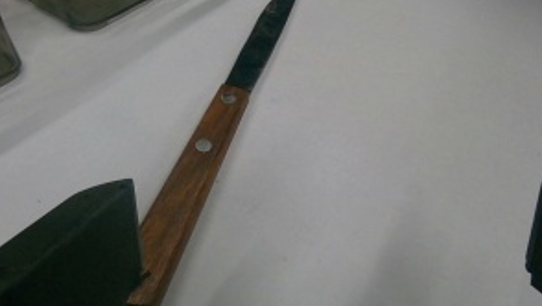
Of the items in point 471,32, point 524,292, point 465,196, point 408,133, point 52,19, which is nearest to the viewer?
point 524,292

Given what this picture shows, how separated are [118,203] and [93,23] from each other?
0.155m

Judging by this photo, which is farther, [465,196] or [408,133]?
[408,133]

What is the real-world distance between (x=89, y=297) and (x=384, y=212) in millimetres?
111

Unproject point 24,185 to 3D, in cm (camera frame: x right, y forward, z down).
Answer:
(-8.6, 14.4, 1.1)

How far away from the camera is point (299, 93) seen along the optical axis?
0.190 m

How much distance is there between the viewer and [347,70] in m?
0.205

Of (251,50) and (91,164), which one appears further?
(251,50)

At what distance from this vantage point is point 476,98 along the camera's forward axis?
7.96 inches

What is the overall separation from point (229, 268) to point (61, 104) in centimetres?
10.1

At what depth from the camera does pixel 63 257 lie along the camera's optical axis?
0.062 metres

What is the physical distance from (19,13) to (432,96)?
0.209 metres

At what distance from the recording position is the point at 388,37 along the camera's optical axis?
229 mm

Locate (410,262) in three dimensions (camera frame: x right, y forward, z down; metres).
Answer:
(0.050, 0.139, 0.039)

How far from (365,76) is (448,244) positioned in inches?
3.76

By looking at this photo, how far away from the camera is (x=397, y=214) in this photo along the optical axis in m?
0.151

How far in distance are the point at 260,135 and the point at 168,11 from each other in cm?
9.9

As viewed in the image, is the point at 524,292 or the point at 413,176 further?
the point at 413,176

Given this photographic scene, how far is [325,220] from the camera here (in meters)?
0.147

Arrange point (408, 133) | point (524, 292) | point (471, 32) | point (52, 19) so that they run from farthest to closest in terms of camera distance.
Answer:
point (471, 32)
point (52, 19)
point (408, 133)
point (524, 292)

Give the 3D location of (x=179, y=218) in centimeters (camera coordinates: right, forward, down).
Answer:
(-2.9, 13.1, 2.1)

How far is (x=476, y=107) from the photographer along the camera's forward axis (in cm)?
19.7

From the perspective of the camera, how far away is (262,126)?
0.570ft
